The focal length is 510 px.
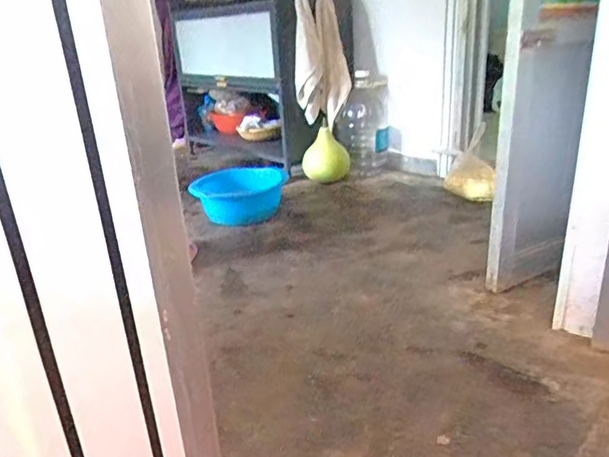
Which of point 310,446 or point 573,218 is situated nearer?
point 310,446

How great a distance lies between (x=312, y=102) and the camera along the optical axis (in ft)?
6.166

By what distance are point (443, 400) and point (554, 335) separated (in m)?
0.303

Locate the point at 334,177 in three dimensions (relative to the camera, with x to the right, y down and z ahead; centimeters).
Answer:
(10.8, -18.2, 182.3)

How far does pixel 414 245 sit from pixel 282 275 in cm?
40.0

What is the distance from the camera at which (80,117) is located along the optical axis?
0.648 feet

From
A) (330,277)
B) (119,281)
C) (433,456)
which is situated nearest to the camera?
(119,281)

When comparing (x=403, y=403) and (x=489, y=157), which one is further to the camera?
(x=489, y=157)

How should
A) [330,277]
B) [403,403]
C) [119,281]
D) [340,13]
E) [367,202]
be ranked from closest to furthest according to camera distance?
[119,281], [403,403], [330,277], [367,202], [340,13]

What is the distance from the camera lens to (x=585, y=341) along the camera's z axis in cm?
97.8

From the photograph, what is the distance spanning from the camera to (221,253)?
4.613ft

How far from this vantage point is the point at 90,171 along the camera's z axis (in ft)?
0.673

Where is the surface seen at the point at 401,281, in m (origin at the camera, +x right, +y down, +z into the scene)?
(0.235, 0.129, 1.250)

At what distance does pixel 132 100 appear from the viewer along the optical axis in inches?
8.96

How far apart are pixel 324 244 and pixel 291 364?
0.534 metres

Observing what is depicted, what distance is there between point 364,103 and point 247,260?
0.774m

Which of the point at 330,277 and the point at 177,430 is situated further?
the point at 330,277

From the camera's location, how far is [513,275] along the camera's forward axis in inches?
45.27

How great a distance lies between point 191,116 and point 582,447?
206.1 centimetres

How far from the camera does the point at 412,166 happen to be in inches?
74.73

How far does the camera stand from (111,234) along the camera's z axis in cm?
21.6

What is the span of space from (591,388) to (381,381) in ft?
1.163

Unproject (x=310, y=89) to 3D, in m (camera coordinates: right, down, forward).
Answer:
(0.020, -0.497, 1.838)
